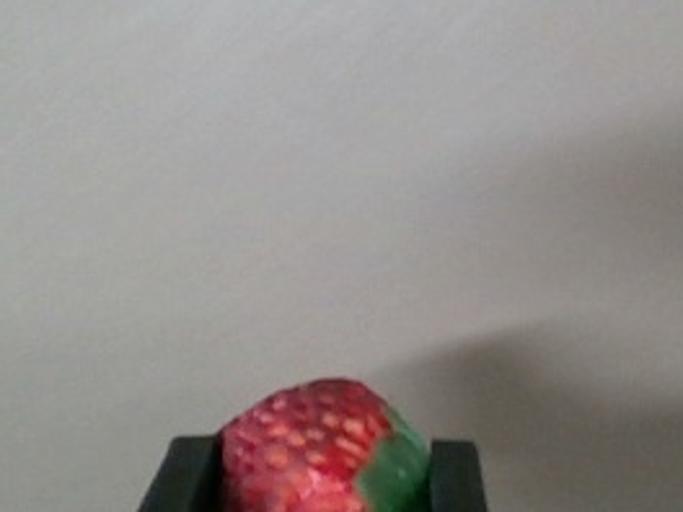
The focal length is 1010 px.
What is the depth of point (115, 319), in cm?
22.7
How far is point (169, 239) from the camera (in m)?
0.222
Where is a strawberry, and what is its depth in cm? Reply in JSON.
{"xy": [322, 461], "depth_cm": 14.3}
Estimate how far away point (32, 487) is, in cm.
23.6
